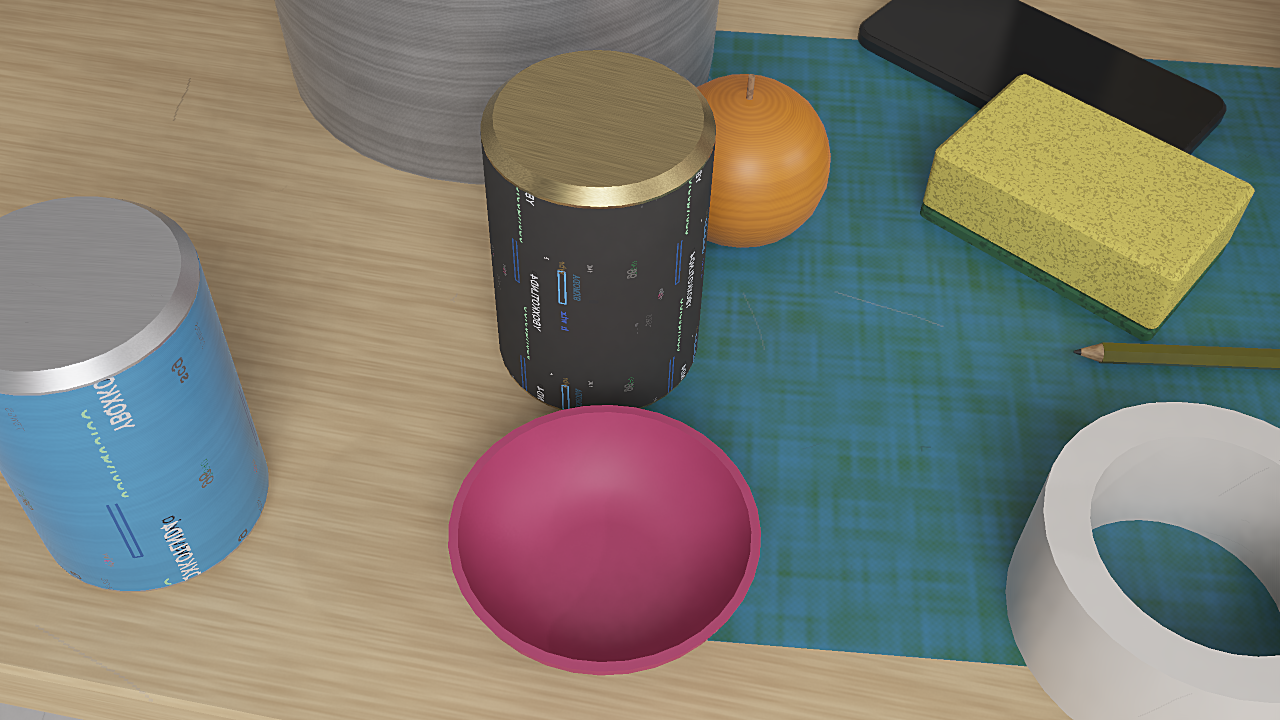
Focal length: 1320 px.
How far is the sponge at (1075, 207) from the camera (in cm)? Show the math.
Real span ≈ 7.5 cm
Opposite edges: (1035, 280), (1123, 122)
Span in pixels = √((1123 − 1035)² + (280 − 122)²) = 181 px
Distance from the camera = focal length × real span ÷ span in pixels = 1320 × 7.5 ÷ 181 = 54.7 cm
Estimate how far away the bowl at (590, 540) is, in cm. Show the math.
Real span ≈ 9.6 cm
Opposite edges: (448, 540), (760, 540)
Span in pixels = 760 − 448 = 312 px
Distance from the camera = focal length × real span ÷ span in pixels = 1320 × 9.6 ÷ 312 = 40.6 cm
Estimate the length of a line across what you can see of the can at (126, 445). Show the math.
Real span ≈ 12.5 cm
Opposite edges: (45, 201), (173, 585)
Span in pixels = √((173 − 45)² + (585 − 201)²) = 405 px
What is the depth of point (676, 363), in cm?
46.7
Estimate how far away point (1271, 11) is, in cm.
64.4
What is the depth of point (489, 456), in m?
0.426
